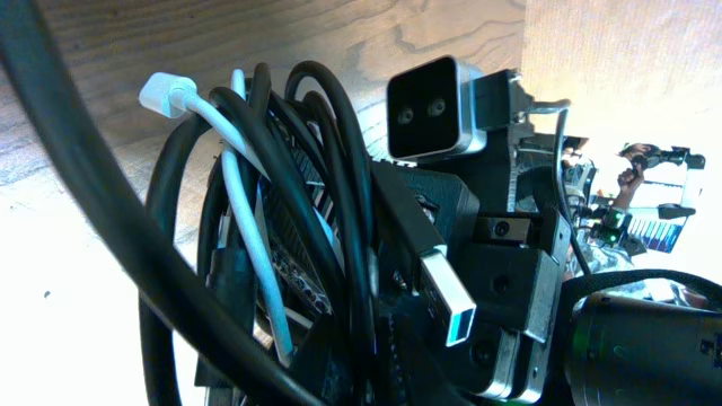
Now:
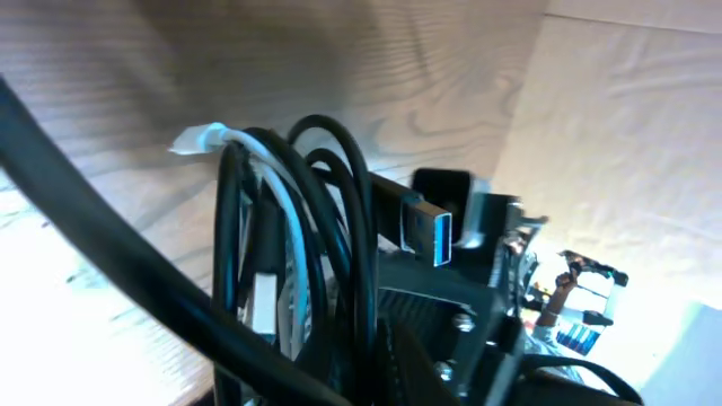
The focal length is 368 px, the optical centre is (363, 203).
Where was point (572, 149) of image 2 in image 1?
[605, 22]
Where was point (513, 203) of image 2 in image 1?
[513, 79]
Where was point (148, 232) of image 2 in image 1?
hidden
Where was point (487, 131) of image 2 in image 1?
[498, 30]
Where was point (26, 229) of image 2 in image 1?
out of view
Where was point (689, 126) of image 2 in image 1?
out of view
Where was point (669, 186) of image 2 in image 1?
out of view
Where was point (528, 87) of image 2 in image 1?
out of view
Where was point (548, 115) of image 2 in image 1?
out of view
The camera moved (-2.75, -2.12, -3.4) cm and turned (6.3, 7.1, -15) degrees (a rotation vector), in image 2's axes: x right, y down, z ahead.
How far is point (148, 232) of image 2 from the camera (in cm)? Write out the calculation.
In image 1: hidden, so can't triangulate
Depth ≈ 20.9 cm
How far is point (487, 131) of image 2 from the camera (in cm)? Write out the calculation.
In image 1: (498, 30)
Lens distortion: small
Corrected for the turn = (498, 30) rotated by (-6.3, -7.1, 15) degrees = (476, 114)
Disparity in y = 114 - 131 = -17 px
Pixels from centre = 114 - 203 = -89 px
Depth = (focal length * move down - pixels from centre * move ahead) / disparity = (368 * (-2.12) - (-89) * (-3.4)) / (-17) = (-780.16 - 302.6) / (-17) = -1082.76 / (-17) = 63.7 cm
